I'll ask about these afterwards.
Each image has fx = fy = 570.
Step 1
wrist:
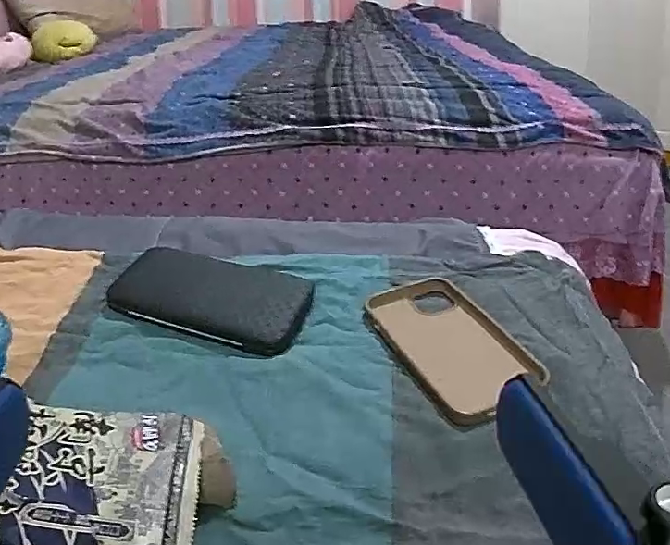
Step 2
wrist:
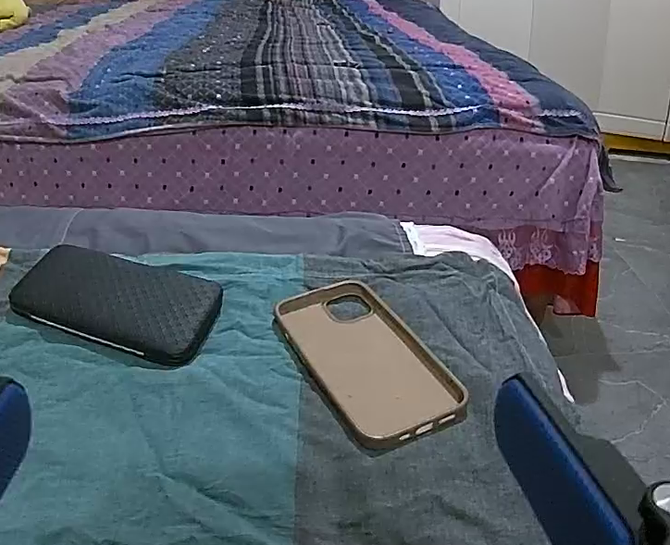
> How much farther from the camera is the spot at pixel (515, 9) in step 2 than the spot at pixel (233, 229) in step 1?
154.3 cm
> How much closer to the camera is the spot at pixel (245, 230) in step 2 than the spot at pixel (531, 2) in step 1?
151.9 cm
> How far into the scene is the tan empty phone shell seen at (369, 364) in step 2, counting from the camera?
~37.0 cm
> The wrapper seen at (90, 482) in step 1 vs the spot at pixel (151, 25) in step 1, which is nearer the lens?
the wrapper seen at (90, 482) in step 1
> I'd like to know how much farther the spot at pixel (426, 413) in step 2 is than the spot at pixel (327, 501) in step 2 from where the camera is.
~4.8 cm
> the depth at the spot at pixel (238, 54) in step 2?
~108.5 cm
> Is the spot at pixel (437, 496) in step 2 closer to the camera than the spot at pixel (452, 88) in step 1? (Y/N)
Y
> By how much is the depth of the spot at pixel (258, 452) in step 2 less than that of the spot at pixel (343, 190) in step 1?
66.4 cm
